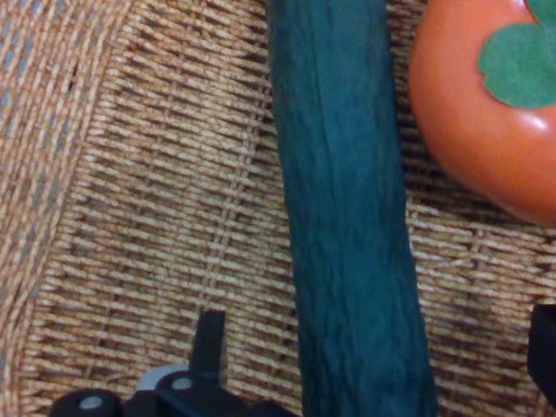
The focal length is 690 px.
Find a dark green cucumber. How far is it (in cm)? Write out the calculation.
Pixel: (349, 228)
Opposite edges: (288, 212), (405, 200)
Size in the image = √((405 − 288)² + (212 − 200)²) = 118 px
Actual size ≈ 3.4 cm
Depth = focal length × actual size / size in the image = 690 × 3.4 / 118 = 19.9 cm
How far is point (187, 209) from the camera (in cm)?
24.4
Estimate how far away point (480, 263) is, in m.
0.225
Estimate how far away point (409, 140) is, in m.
0.234
